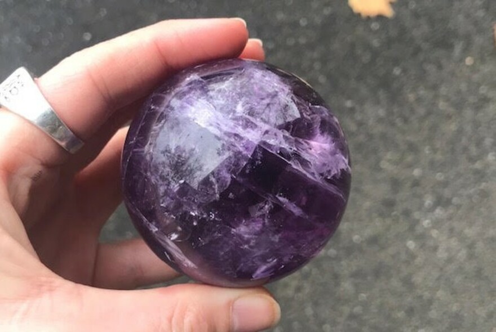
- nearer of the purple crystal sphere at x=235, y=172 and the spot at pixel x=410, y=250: the purple crystal sphere at x=235, y=172
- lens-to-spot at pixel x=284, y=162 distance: 0.285 meters
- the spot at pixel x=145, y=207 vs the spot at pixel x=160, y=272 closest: the spot at pixel x=145, y=207
